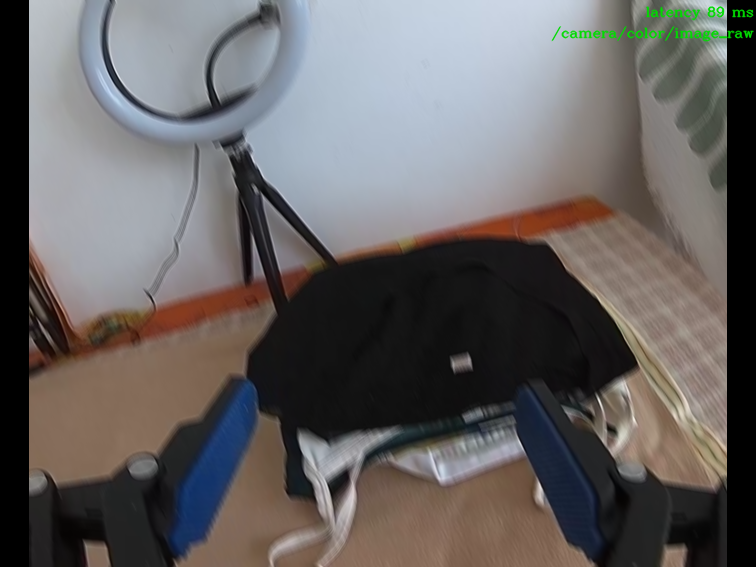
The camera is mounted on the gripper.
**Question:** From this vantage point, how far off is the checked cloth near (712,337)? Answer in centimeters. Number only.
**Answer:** 31.2

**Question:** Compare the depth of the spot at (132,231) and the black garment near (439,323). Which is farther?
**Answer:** spot at (132,231)

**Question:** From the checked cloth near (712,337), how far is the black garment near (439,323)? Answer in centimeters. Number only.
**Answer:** 29.5

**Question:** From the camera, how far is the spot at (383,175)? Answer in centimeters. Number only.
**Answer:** 52.2

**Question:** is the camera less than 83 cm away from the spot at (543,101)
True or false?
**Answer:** true

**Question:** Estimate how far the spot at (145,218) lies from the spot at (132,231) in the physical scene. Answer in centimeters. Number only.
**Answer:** 3.1

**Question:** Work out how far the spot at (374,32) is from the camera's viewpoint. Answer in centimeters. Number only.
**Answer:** 41.7

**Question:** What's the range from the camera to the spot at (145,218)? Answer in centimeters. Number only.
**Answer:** 49.6

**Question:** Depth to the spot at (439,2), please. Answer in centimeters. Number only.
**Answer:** 40.2

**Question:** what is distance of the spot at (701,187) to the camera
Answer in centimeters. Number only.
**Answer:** 39.5

